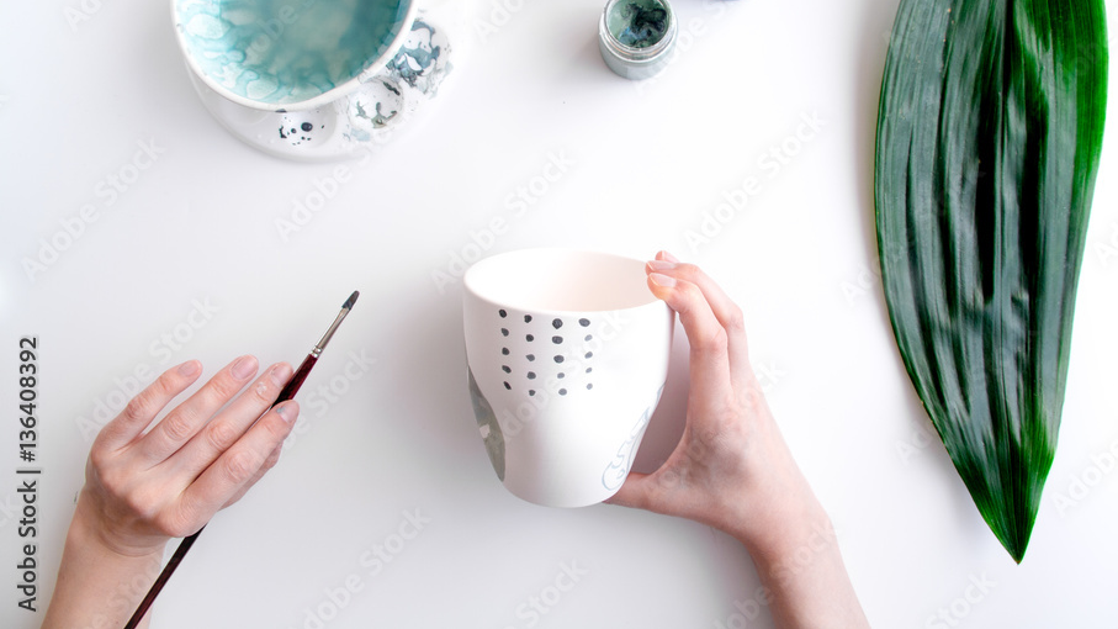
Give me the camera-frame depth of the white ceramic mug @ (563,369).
Roughly 298mm from the viewpoint.
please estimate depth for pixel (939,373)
Pixel (939,373) sits about 388mm away.
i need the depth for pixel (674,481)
It's 369mm away.
